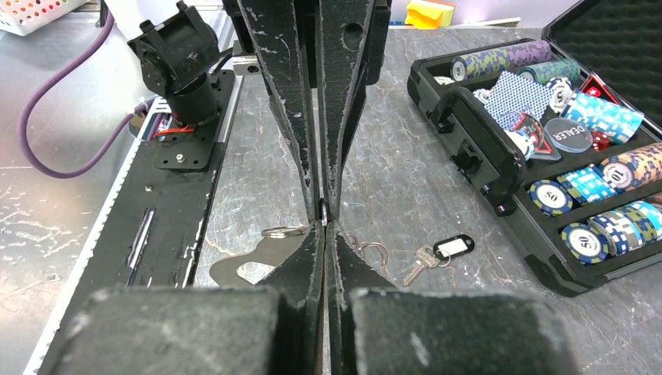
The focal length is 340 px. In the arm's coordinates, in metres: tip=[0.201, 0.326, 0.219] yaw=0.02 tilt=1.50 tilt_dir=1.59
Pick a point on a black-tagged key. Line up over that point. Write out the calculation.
Black-tagged key: at (458, 245)
Going straight down, the gripper lands at: (327, 331)
Error right in the picture ≈ 0.143 m
Error up in the picture ≈ 0.086 m
Picture right, in the arm's axes = (cos(yaw), sin(yaw)) = (cos(0.02), sin(0.02)) = (1.000, 0.020)
Picture up, in the arm's axes = (-sin(yaw), cos(yaw)) = (-0.020, 1.000)
Move = error right · picture right + error up · picture up = 0.143 · (1.000, 0.020) + 0.086 · (-0.020, 1.000) = (0.141, 0.089) m
New position = tip + move = (0.201, 0.326) + (0.141, 0.089) = (0.342, 0.415) m
Length of the move = √(0.141² + 0.089²) = 0.167 m
Lined up to begin with (within 0.02 m)? 0.167 ≥ 0.02, so no
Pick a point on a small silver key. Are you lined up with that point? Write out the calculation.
Small silver key: at (426, 261)
Going straight down, the gripper lands at: (327, 331)
Error right in the picture ≈ 0.105 m
Error up in the picture ≈ 0.070 m
Picture right, in the arm's axes = (cos(yaw), sin(yaw)) = (cos(0.02), sin(0.02)) = (1.000, 0.020)
Picture up, in the arm's axes = (-sin(yaw), cos(yaw)) = (-0.020, 1.000)
Move = error right · picture right + error up · picture up = 0.105 · (1.000, 0.020) + 0.070 · (-0.020, 1.000) = (0.104, 0.072) m
New position = tip + move = (0.201, 0.326) + (0.104, 0.072) = (0.305, 0.398) m
Length of the move = √(0.104² + 0.072²) = 0.126 m
Lined up (within 0.02 m)? 0.126 ≥ 0.02, so no
